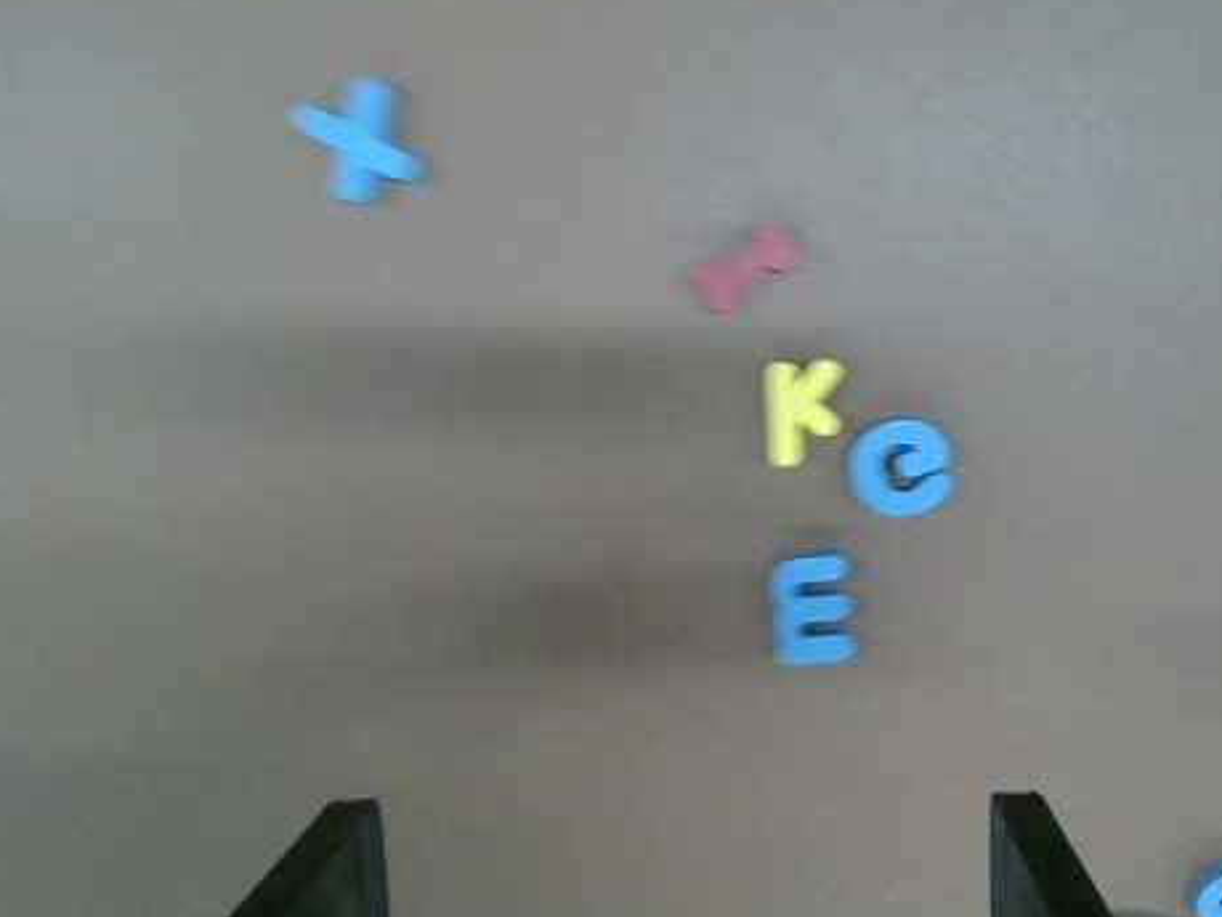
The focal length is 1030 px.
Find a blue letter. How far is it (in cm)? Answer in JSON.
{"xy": [896, 461], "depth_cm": 33.5}
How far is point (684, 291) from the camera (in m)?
0.329
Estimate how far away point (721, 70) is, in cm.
31.6
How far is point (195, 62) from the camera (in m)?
0.321
